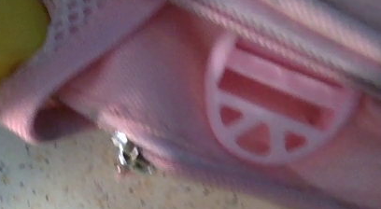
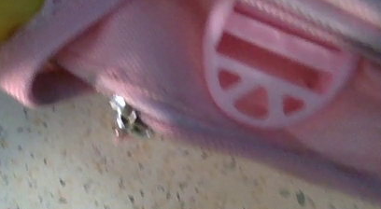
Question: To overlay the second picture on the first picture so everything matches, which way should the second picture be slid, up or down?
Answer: Down.

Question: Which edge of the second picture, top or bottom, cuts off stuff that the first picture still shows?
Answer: Top.

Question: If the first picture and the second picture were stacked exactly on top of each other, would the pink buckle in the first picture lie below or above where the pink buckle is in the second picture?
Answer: Below.

